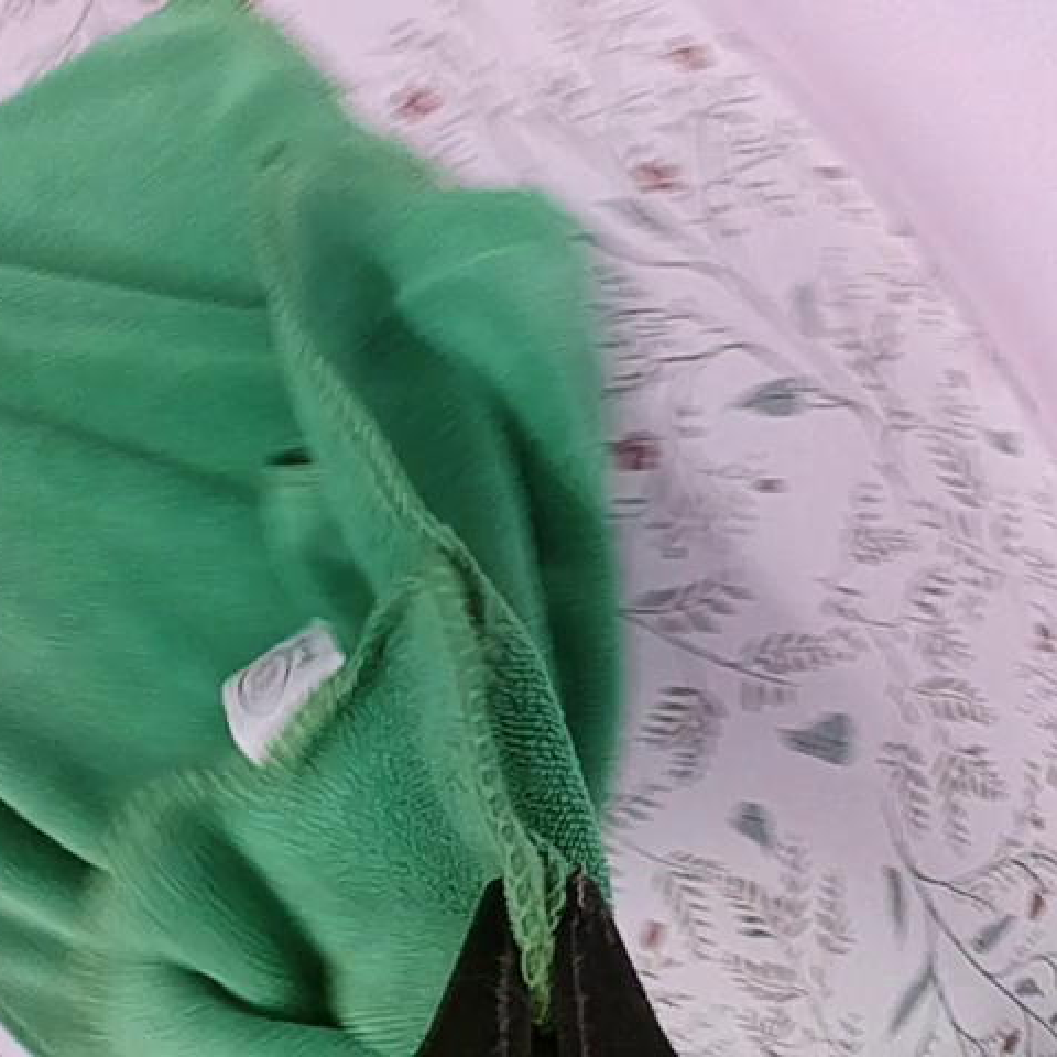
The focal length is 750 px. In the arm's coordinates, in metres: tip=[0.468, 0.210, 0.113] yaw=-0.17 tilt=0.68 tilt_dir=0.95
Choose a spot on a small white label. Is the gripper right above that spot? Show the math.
Small white label: at (269, 692)
Spot straight below the gripper: (413, 786)
Gap right in the picture ≈ -0.037 m
Gap up in the picture ≈ 0.026 m
Picture right, in the arm's axes = (cos(yaw), sin(yaw)) = (cos(-0.17), sin(-0.17)) = (0.986, -0.169)
Picture up, in the arm's axes = (-sin(yaw), cos(yaw)) = (0.169, 0.986)
Move = gap right · picture right + gap up · picture up = -0.037 · (0.986, -0.169) + 0.026 · (0.169, 0.986) = (-0.032, 0.032) m
Goal = tip + move = (0.468, 0.210) + (-0.032, 0.032) = (0.436, 0.242) m
Length of the move = √((-0.032)² + 0.032²) = 0.045 m
Lined up (within 0.02 m)? 0.045 ≥ 0.02, so no
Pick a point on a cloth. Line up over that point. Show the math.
Cloth: at (146, 430)
Spot straight below the gripper: (413, 786)
Gap right in the picture ≈ -0.072 m
Gap up in the picture ≈ 0.090 m
Picture right, in the arm's axes = (cos(yaw), sin(yaw)) = (cos(-0.17), sin(-0.17)) = (0.986, -0.169)
Picture up, in the arm's axes = (-sin(yaw), cos(yaw)) = (0.169, 0.986)
Move = gap right · picture right + gap up · picture up = -0.072 · (0.986, -0.169) + 0.090 · (0.169, 0.986) = (-0.056, 0.101) m
Goal = tip + move = (0.468, 0.210) + (-0.056, 0.101) = (0.412, 0.311) m
Length of the move = √((-0.056)² + 0.101²) = 0.115 m
Lined up before the move (within 0.02 m)? 0.115 ≥ 0.02, so no
